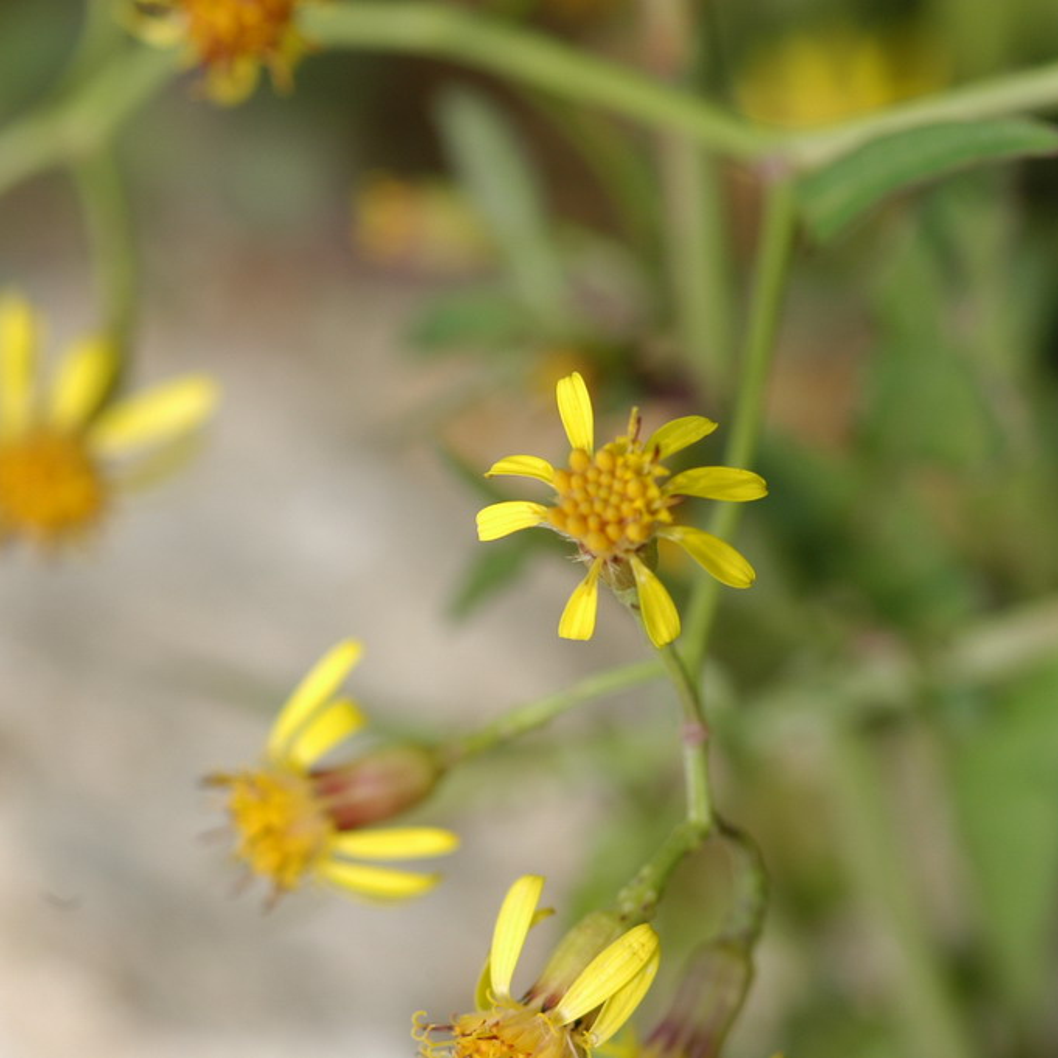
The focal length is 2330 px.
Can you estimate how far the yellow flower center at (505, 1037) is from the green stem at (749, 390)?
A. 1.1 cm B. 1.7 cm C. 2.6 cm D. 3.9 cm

D

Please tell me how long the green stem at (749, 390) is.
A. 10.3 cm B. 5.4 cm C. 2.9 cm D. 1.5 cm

C

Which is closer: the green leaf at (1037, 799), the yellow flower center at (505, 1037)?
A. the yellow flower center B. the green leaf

A

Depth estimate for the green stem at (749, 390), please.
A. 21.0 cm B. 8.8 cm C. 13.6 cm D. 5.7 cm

C

